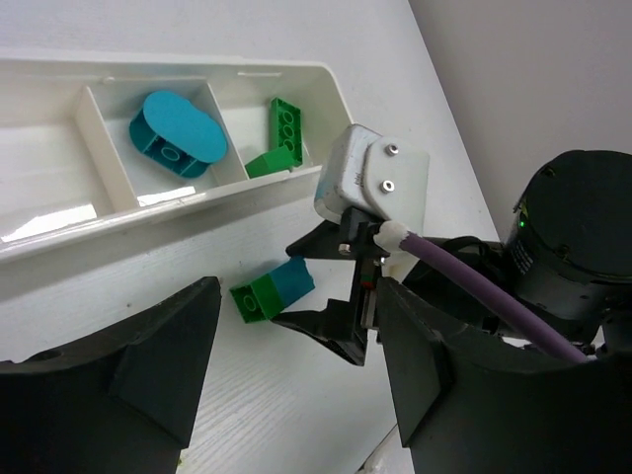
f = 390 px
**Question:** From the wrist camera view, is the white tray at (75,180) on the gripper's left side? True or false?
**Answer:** True.

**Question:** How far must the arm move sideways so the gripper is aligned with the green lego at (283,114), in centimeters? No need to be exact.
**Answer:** left 3

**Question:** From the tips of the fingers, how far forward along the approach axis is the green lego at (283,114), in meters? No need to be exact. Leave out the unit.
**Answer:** 0.25

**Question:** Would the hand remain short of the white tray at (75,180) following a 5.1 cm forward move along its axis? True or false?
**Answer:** True.

